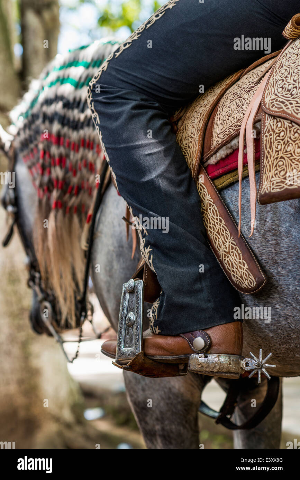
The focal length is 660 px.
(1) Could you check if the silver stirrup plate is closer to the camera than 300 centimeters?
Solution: Yes
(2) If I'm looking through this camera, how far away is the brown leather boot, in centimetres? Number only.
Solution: 131
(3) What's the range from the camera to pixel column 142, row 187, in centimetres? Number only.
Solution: 136
